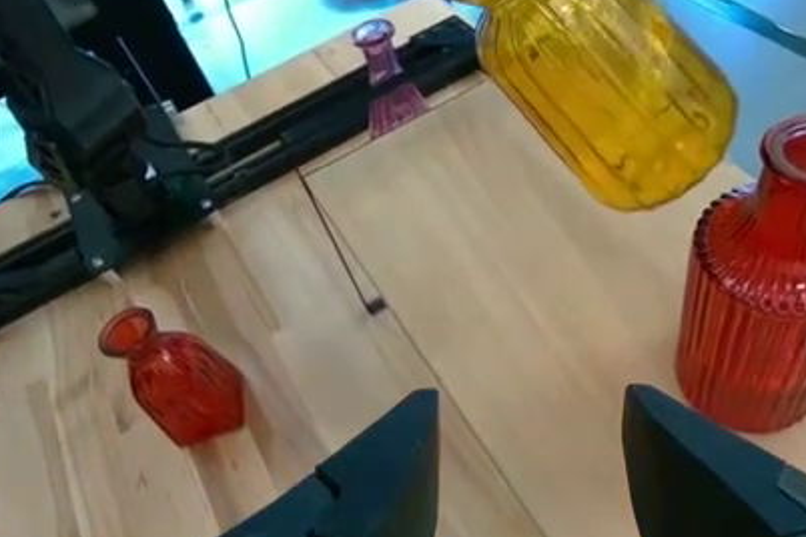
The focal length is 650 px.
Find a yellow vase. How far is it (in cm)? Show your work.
Position in the image: (604, 73)
Edges: (525, 113), (654, 2)
Span in pixels = sqrt((654 - 525)^2 + (113 - 2)^2) = 170 px
Real span ≈ 5.7 cm
Depth = focal length * real span / span in pixels = 650 * 5.7 / 170 = 21.8 cm
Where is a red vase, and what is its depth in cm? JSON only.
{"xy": [786, 273], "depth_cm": 19.9}
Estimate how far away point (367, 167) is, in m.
0.40
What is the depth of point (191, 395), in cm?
44.4
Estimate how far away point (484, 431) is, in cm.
28.5
